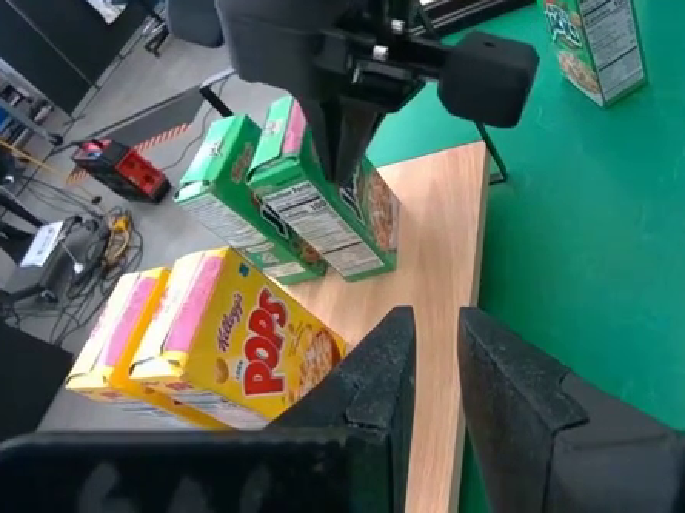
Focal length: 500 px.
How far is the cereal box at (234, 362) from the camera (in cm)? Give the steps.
True span: about 7.8 cm
Opposite edges: (210, 413), (272, 282)
Span in pixels = sqrt((272 - 210)^2 + (413 - 282)^2) = 145 px
Depth = focal length * true span / span in pixels = 500 * 7.8 / 145 = 26.9 cm
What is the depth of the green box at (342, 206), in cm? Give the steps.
True span: about 13.0 cm
Opposite edges: (264, 130), (397, 259)
Span in pixels = sqrt((397 - 264)^2 + (259 - 130)^2) = 185 px
Depth = focal length * true span / span in pixels = 500 * 13.0 / 185 = 35.1 cm
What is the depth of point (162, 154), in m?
3.191
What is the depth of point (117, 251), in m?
2.706
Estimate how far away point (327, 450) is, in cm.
3.5
